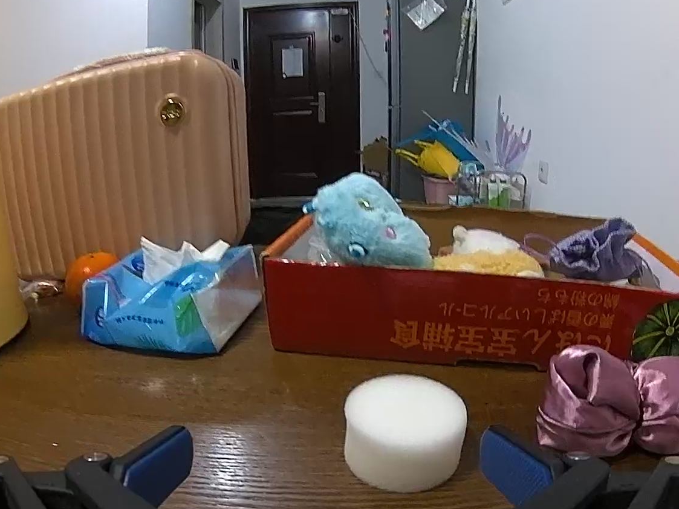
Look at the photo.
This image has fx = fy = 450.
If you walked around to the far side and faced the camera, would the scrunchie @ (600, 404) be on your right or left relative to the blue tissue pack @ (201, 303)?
Left

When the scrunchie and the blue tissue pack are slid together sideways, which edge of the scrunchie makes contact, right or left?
Left

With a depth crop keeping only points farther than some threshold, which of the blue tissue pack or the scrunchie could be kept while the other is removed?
The blue tissue pack

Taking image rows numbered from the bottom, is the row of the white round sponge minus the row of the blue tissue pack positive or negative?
Negative

